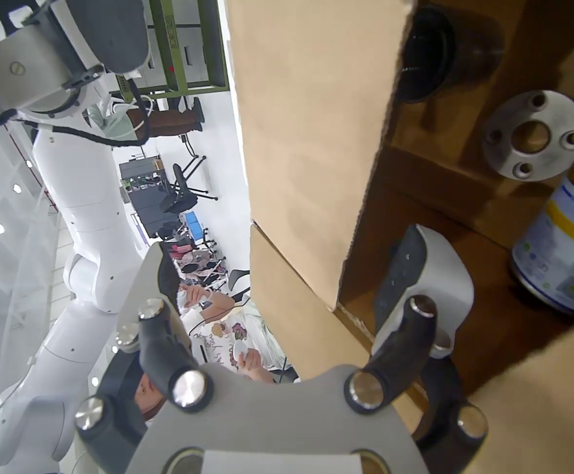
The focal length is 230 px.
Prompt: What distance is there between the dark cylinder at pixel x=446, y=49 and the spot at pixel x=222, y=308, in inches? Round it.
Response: Roughly 45 in.

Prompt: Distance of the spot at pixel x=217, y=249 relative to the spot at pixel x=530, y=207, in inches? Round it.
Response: Roughly 169 in.

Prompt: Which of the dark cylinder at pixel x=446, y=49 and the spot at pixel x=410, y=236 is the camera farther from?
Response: The dark cylinder at pixel x=446, y=49.

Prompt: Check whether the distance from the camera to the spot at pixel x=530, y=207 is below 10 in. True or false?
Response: True.

